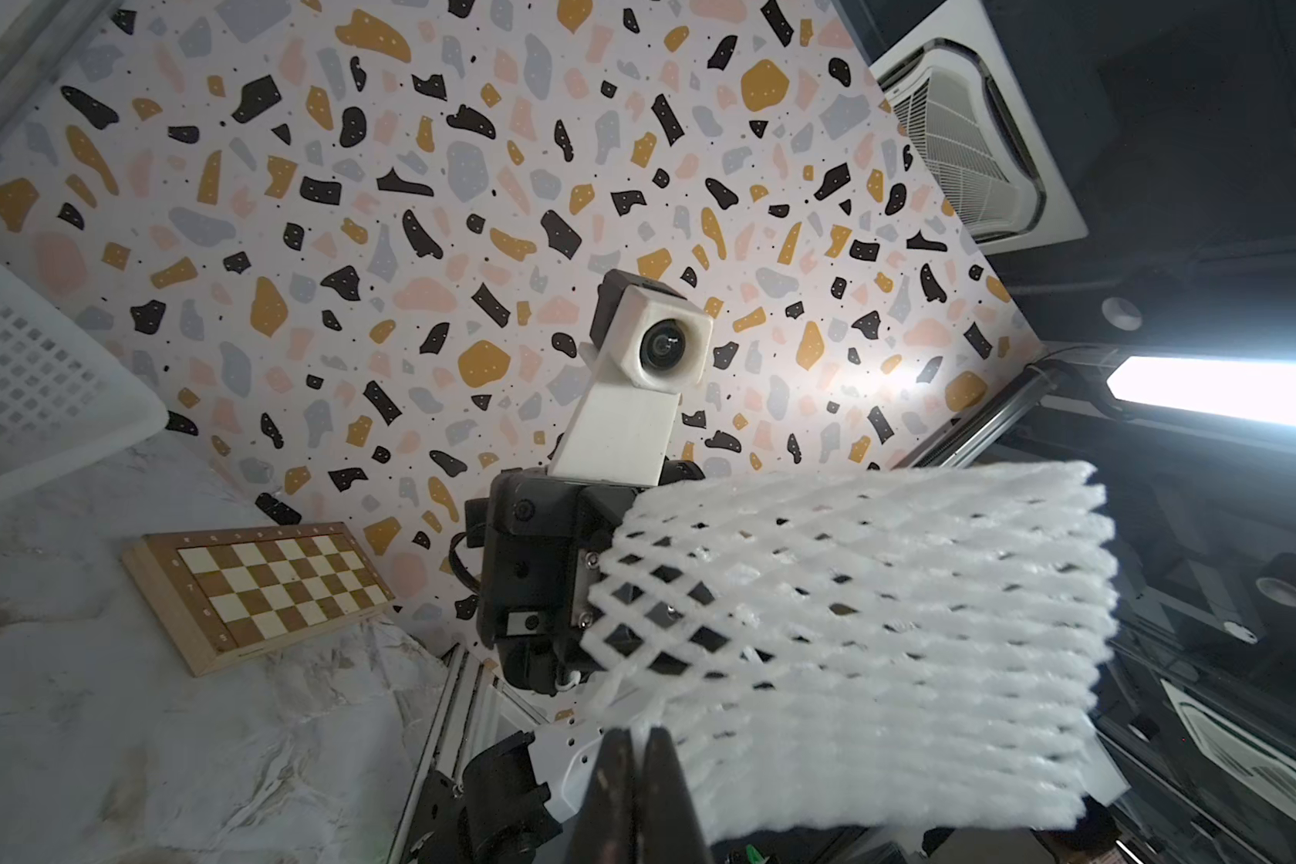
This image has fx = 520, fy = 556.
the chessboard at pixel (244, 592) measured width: 13 cm
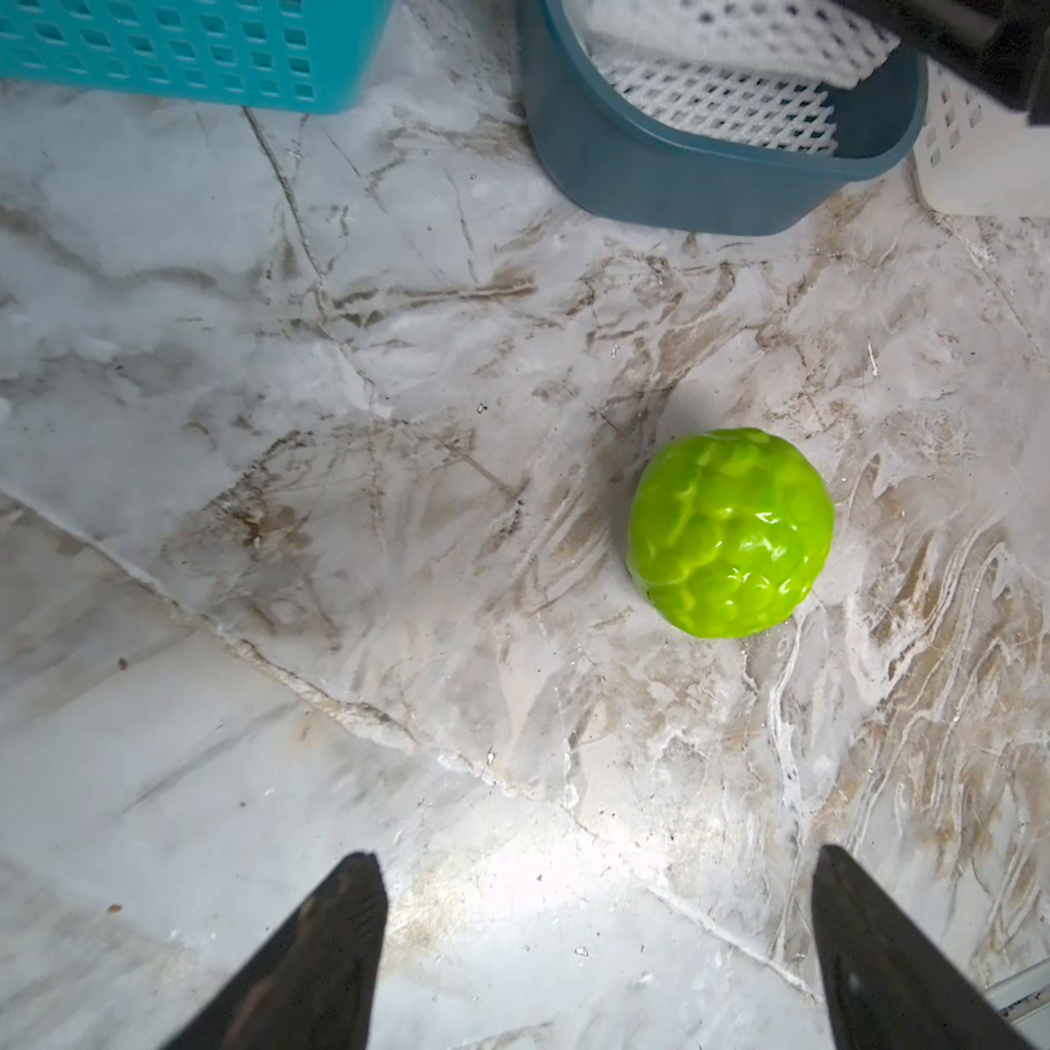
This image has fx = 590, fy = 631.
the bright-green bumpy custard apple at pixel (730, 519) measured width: 7 cm
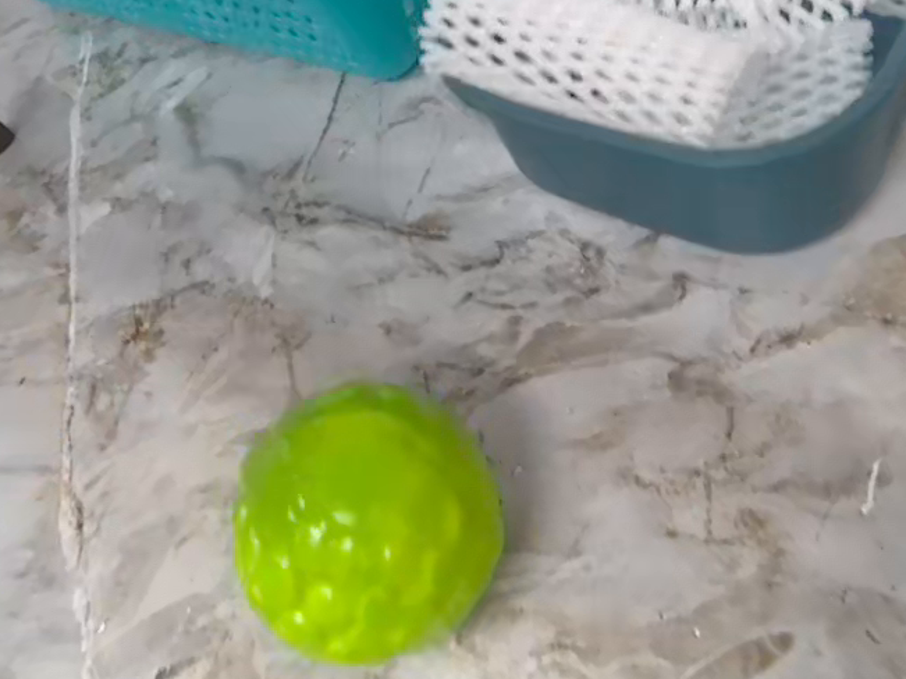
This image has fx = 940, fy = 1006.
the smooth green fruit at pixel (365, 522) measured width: 7 cm
